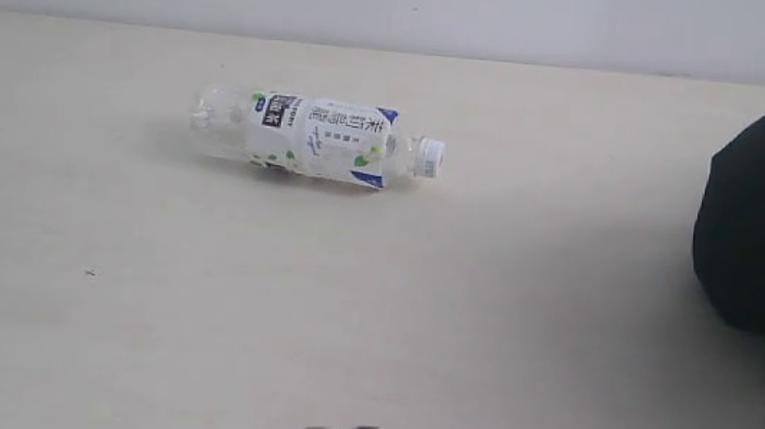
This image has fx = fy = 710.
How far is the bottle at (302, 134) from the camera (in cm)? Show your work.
Actual span: about 21.5 cm
Edges: (191, 116), (443, 158)
Span in the image = sqrt((443 - 191)^2 + (158 - 116)^2) = 255 px
Distance from the camera = focal length * actual span / span in the image = 710 * 21.5 / 255 = 59.9 cm
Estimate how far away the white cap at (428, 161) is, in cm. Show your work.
Actual span: about 3.0 cm
Edges: (426, 177), (432, 139)
Span in the image = sqrt((432 - 426)^2 + (177 - 139)^2) = 38 px
Distance from the camera = focal length * actual span / span in the image = 710 * 3.0 / 38 = 56.1 cm
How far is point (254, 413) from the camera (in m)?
0.437
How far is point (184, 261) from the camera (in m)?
0.536
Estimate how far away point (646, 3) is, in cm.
66.6
